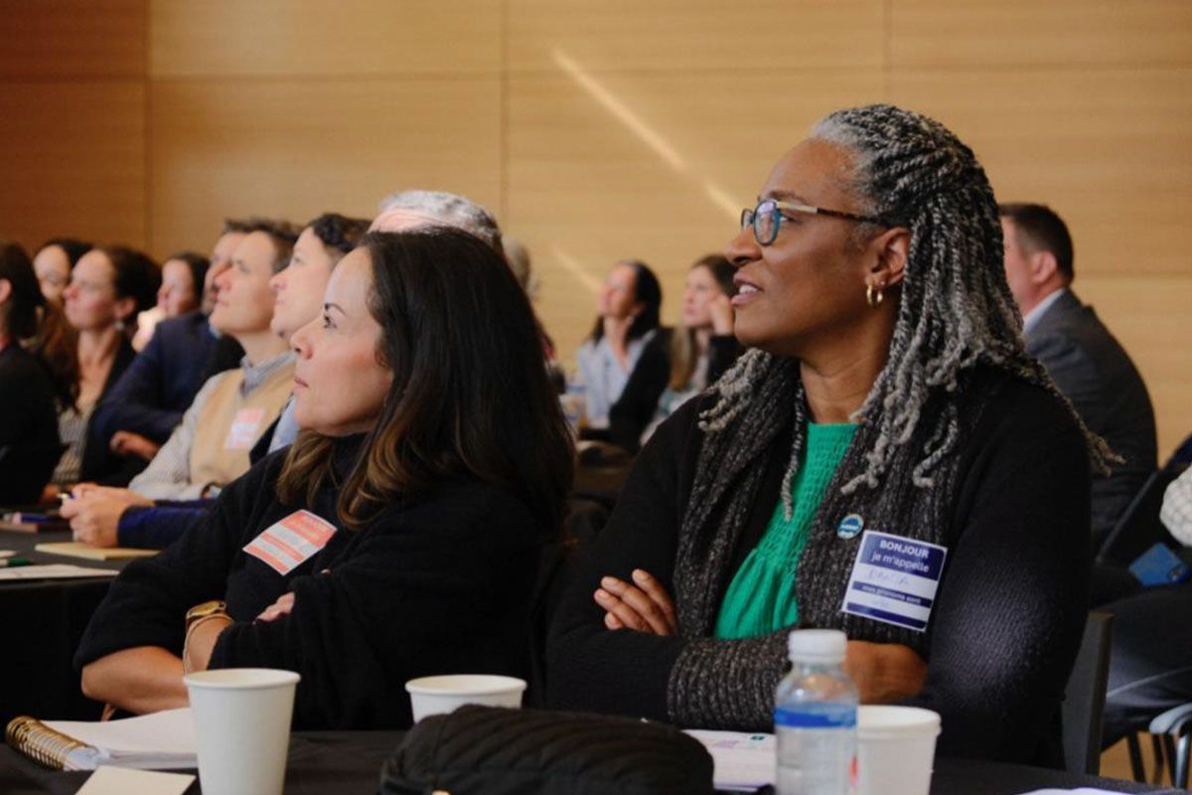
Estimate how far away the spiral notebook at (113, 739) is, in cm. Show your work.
Edge pixels: (7, 741), (193, 732)
True size across the line of sight ≈ 18.2 cm
Size in the image = sqrt((193 - 7)^2 + (741 - 732)^2) = 186 px
Focal length ≈ 3110 px
Depth = focal length * true size / size in the image = 3110 * 18.2 / 186 = 304.3 cm
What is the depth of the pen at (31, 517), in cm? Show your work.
Edge pixels: (0, 516), (60, 518)
True size across the line of sight ≈ 14.9 cm
Size in the image = sqrt((60 - 0)^2 + (518 - 516)^2) = 60 px
Depth = focal length * true size / size in the image = 3110 * 14.9 / 60 = 772.3 cm
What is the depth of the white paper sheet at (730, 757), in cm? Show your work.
Edge pixels: (687, 733), (774, 737)
True size across the line of sight ≈ 8.2 cm
Size in the image = sqrt((774 - 687)^2 + (737 - 733)^2) = 87 px
Depth = focal length * true size / size in the image = 3110 * 8.2 / 87 = 293.1 cm
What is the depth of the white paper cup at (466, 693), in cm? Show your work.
Edge pixels: (409, 701), (527, 684)
True size across the line of sight ≈ 9.6 cm
Size in the image = sqrt((527 - 409)^2 + (701 - 684)^2) = 119 px
Depth = focal length * true size / size in the image = 3110 * 9.6 / 119 = 250.9 cm
